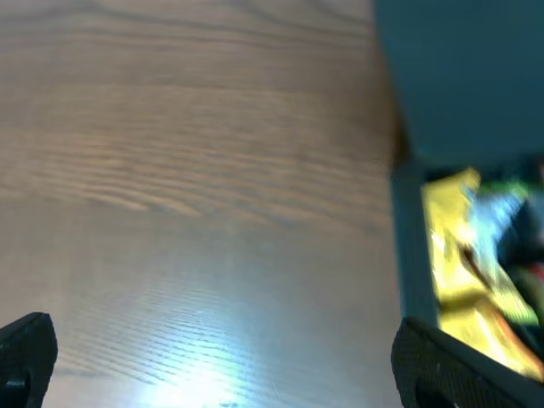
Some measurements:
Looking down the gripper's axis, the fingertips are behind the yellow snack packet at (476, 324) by 14.2 cm.
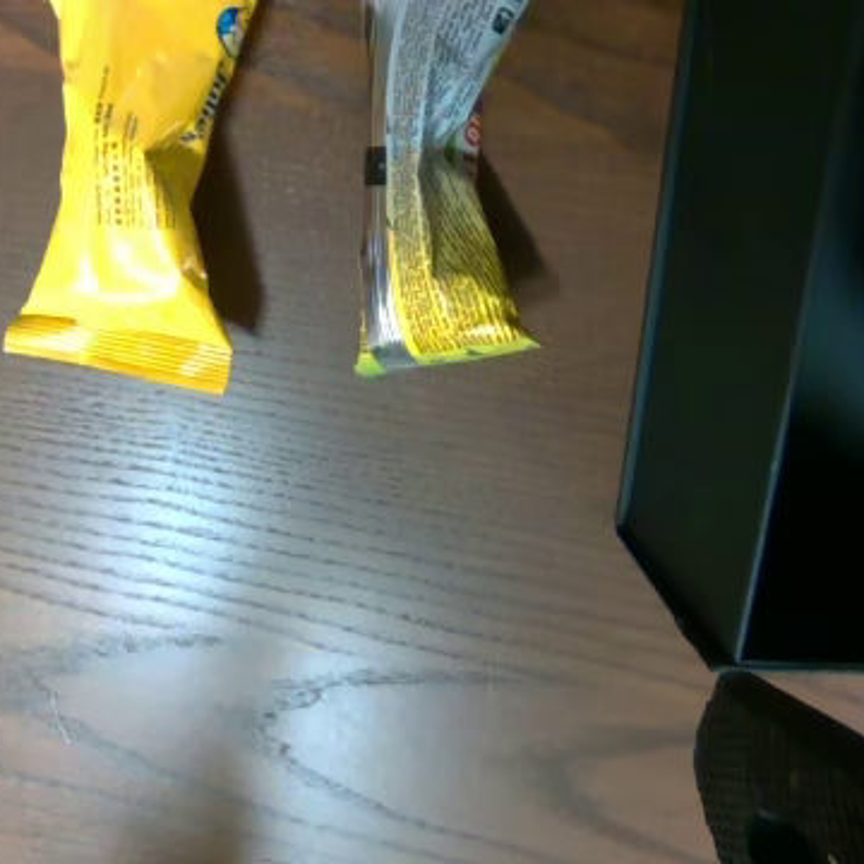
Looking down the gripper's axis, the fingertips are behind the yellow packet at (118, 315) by 13.7 cm.
